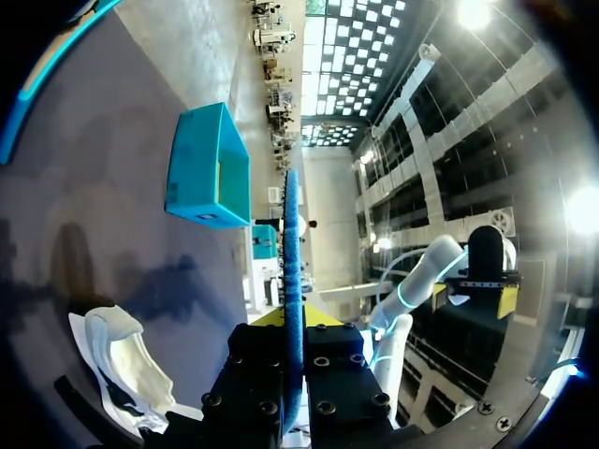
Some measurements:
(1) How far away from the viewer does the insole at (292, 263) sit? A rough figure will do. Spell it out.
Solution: eight centimetres
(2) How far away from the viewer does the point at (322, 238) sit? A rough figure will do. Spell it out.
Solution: eight hundred seventy-nine centimetres
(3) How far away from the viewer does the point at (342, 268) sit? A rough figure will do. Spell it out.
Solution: eight hundred seventy-five centimetres
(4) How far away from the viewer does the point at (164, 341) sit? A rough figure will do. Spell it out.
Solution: thirty-one centimetres
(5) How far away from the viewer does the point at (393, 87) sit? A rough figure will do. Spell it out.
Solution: six hundred three centimetres
